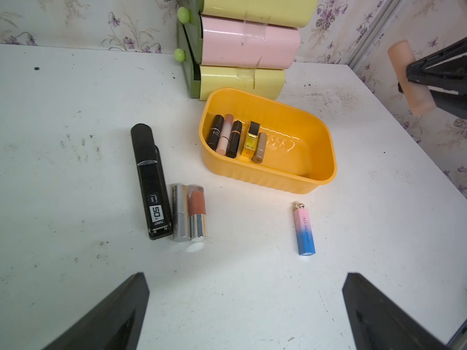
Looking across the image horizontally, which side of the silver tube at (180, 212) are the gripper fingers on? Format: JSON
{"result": "right"}
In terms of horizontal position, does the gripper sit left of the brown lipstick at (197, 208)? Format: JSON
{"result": false}
